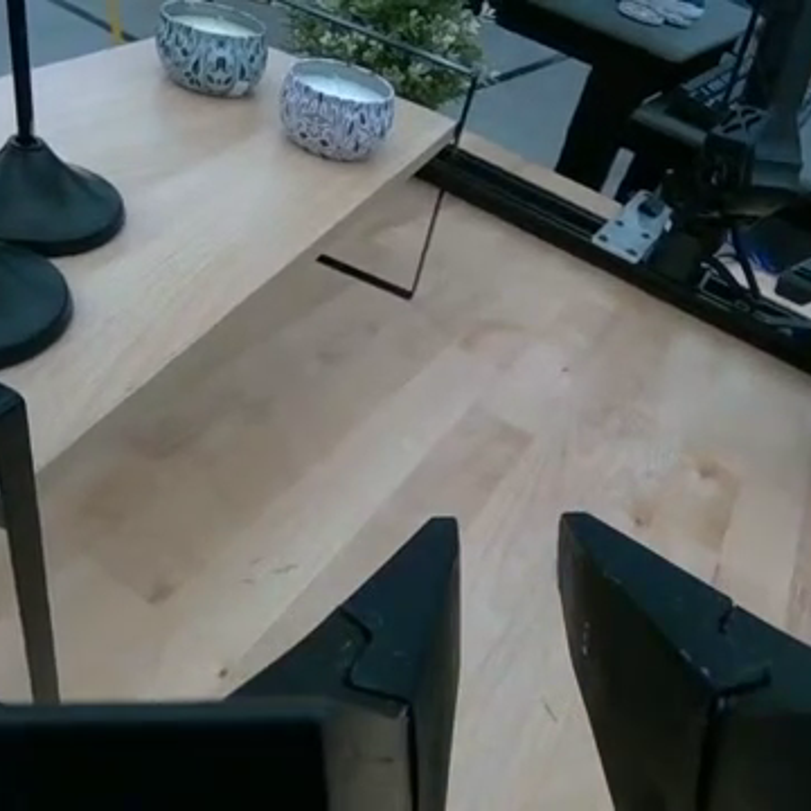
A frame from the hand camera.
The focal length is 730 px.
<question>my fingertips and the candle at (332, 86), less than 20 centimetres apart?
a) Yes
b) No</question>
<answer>b</answer>
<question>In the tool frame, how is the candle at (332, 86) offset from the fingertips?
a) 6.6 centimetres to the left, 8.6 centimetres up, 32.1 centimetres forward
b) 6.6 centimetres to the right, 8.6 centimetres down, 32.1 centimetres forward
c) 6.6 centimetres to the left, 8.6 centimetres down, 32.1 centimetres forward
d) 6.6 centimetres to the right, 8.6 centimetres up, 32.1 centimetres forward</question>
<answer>a</answer>
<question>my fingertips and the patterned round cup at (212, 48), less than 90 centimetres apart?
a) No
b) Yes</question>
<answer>b</answer>
